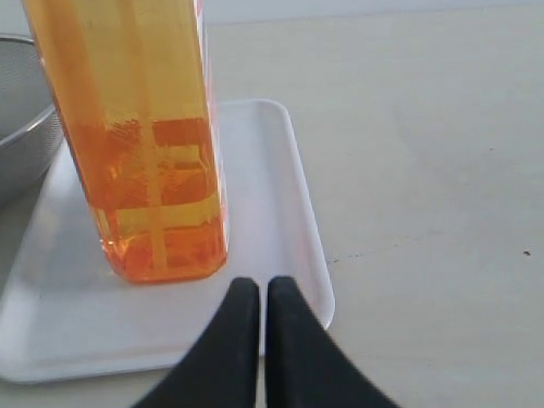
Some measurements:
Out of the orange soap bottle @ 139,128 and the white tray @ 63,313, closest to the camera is the orange soap bottle.
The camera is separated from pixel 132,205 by 11.7 inches.
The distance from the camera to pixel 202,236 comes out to 12.5 inches.
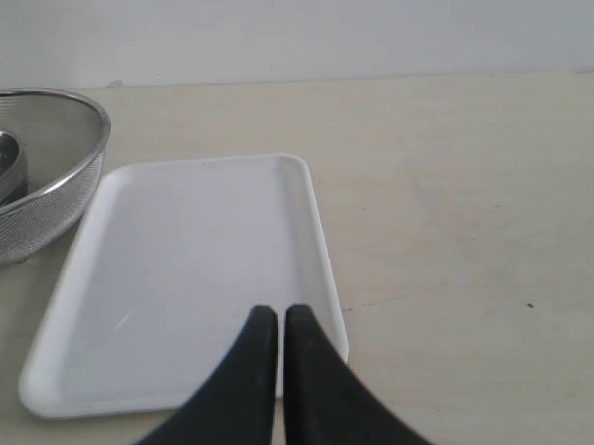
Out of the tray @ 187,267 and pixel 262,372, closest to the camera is pixel 262,372.
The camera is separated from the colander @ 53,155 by 18.0 inches.
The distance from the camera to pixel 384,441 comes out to 2.6 inches.
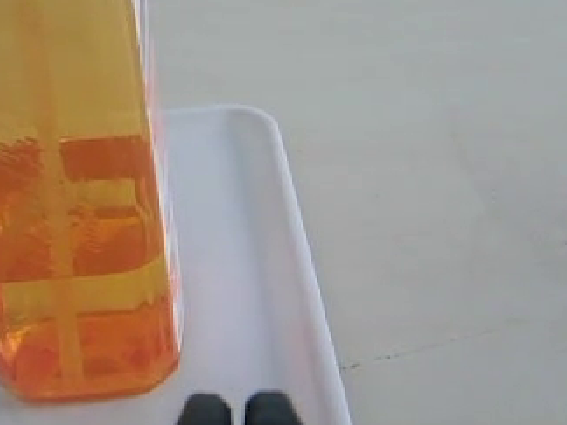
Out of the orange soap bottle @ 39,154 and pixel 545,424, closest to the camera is the orange soap bottle @ 39,154.
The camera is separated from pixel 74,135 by 10.4 inches.
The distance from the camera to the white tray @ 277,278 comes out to 15.2 inches.
